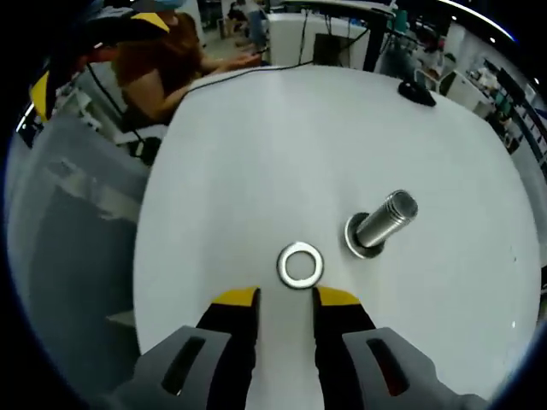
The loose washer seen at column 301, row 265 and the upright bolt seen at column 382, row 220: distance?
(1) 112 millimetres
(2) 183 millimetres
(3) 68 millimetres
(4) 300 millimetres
3
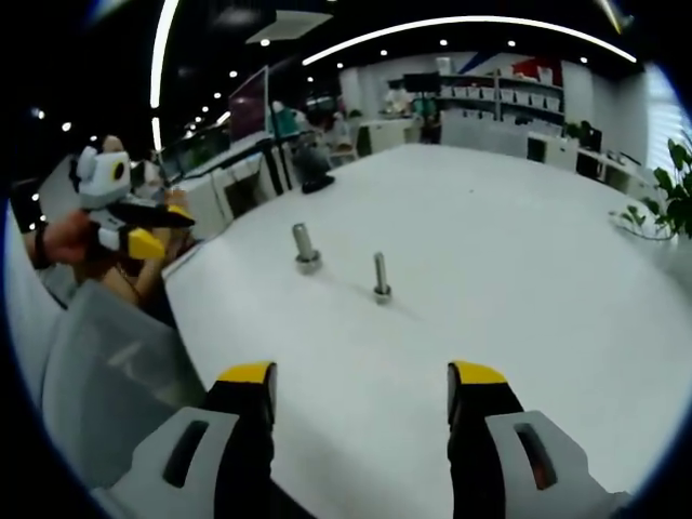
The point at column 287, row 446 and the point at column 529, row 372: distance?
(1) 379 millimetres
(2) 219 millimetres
2
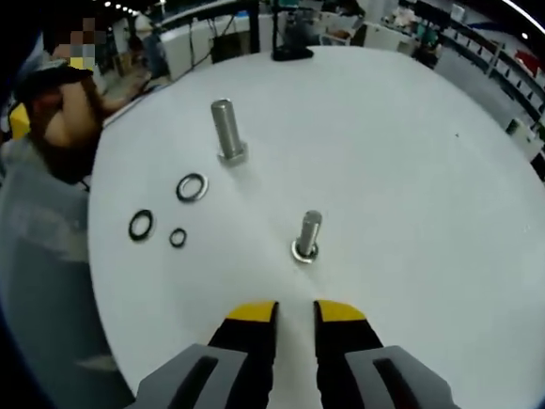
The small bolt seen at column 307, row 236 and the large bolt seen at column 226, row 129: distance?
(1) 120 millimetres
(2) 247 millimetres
1
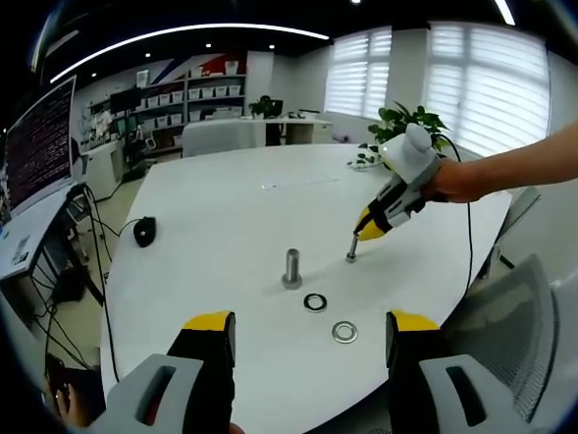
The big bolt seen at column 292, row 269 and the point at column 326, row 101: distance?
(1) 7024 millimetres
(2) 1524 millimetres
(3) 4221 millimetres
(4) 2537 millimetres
3
